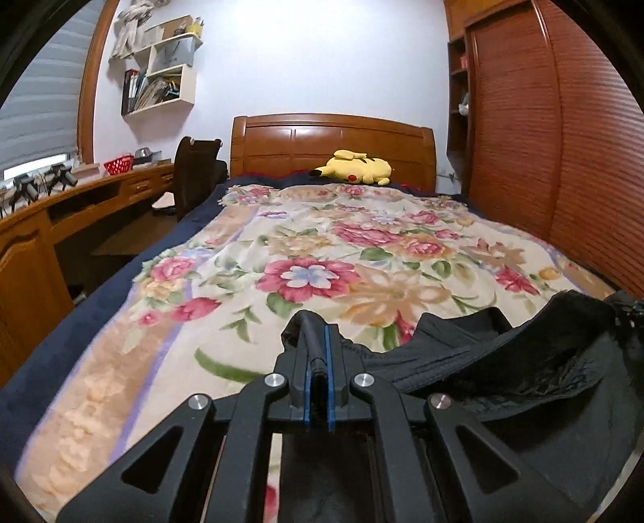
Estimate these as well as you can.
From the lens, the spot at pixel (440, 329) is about 31.1 cm away.
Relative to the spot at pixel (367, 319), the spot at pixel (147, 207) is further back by 82.8 cm.
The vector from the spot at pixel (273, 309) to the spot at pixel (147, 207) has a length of 134.7 cm.
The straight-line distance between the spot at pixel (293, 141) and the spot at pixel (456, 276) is 139.1 cm.
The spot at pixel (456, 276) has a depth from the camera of 51.7 cm.
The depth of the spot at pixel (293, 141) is 149.3 cm.
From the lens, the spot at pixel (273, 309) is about 39.8 cm away.
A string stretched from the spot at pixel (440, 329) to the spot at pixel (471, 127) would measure 152.8 cm.
